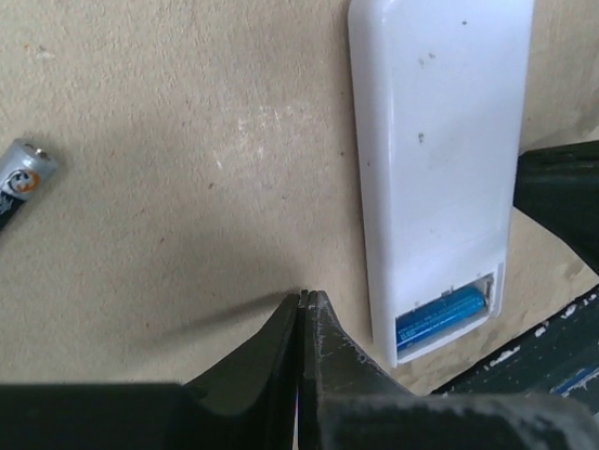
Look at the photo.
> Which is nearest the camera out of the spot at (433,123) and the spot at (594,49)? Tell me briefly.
The spot at (433,123).
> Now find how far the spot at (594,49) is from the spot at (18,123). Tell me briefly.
Around 186 millimeters.
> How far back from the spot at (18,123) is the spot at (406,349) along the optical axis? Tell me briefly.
Around 69 millimeters deeper.
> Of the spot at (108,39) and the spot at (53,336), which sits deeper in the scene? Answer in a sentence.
The spot at (53,336) is the farther one.
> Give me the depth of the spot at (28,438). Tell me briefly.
Roughly 33 millimeters.
